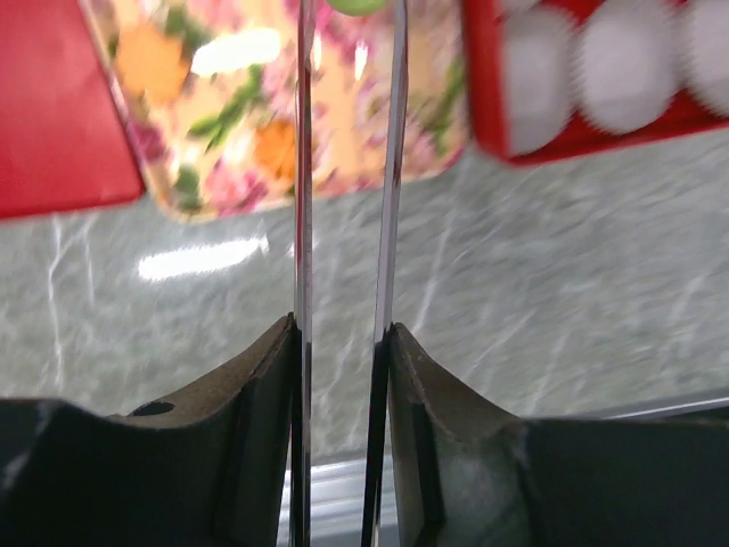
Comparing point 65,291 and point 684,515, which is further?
point 65,291

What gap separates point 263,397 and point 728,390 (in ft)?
1.603

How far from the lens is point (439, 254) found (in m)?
0.344

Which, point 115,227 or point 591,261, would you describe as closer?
point 115,227

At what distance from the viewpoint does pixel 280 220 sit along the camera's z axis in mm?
327

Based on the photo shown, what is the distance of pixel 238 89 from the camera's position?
11.33 inches

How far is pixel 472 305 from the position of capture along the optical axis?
1.189 feet

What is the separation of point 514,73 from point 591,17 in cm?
5.1

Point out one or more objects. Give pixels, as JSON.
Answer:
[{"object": "small round green cookie", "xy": [359, 6]}]

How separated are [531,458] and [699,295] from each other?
0.434 meters

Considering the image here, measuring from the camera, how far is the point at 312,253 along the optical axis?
33.8cm

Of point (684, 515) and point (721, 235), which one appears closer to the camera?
point (684, 515)

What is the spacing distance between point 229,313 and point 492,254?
21.2 cm

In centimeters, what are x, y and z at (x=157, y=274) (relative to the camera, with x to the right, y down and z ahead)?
(-15.6, -0.2, 33.7)

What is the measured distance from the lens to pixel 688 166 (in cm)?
33.0

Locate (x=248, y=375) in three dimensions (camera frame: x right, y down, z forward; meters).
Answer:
(-0.024, 0.021, 0.094)

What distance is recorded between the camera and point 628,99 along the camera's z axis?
29.4 cm

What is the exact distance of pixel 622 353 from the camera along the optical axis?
1.276ft
